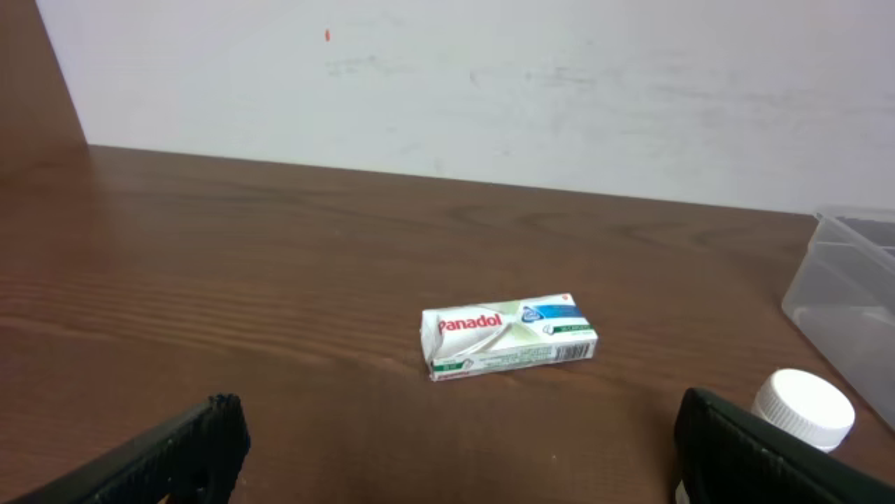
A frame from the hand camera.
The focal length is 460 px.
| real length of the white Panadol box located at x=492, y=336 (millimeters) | 121 |
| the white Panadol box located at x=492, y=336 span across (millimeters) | 47 |
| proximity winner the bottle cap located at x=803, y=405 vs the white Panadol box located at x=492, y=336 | bottle cap |
